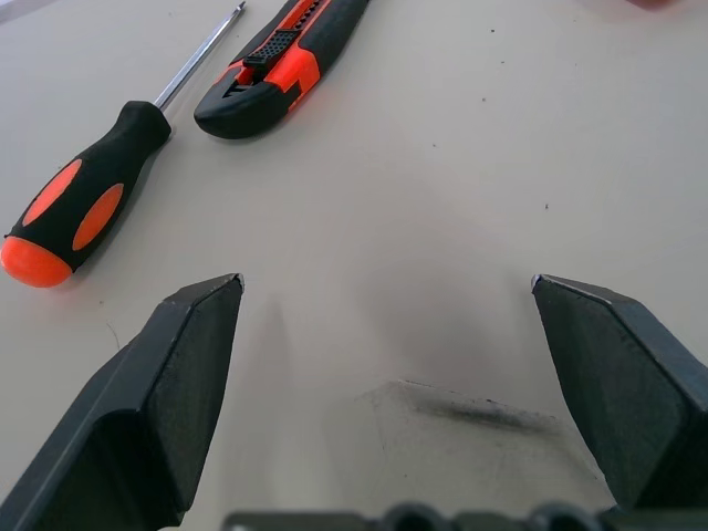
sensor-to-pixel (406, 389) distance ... 0.111m
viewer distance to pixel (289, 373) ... 0.119m
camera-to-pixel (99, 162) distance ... 0.158m
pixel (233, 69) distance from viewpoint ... 0.174m
